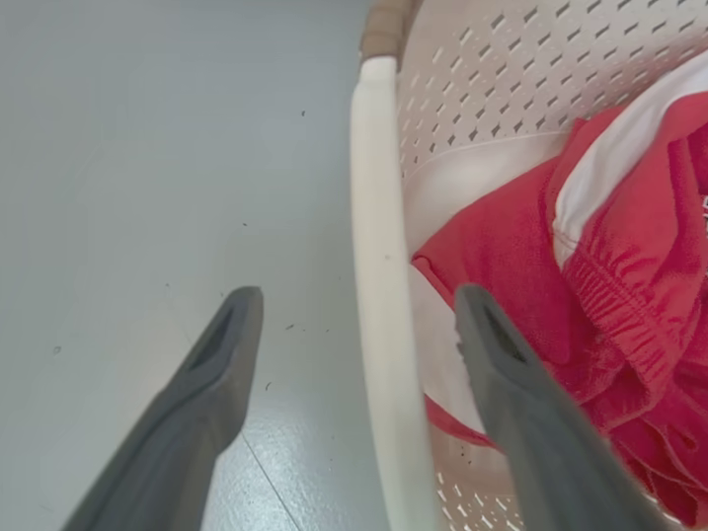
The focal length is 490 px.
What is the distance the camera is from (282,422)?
0.251 meters

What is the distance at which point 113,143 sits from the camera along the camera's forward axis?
0.268 meters

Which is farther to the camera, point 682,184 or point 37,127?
point 37,127

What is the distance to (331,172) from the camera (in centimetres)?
26.2

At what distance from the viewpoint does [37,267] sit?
0.854 feet

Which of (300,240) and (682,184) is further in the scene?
(300,240)

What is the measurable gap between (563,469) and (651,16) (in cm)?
18.1

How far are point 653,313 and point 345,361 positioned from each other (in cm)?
14.3

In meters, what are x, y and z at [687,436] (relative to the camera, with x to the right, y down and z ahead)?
(0.138, 0.071, 0.198)

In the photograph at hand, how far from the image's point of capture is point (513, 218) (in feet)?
0.673

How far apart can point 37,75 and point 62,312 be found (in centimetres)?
13.9

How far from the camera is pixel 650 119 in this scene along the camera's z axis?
185 millimetres

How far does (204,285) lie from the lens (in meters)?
0.259

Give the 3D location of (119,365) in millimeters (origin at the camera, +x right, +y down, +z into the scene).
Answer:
(-120, 51, 255)

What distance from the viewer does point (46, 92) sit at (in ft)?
0.890

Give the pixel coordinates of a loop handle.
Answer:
(379, 282)

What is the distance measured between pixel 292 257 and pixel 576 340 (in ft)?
0.470
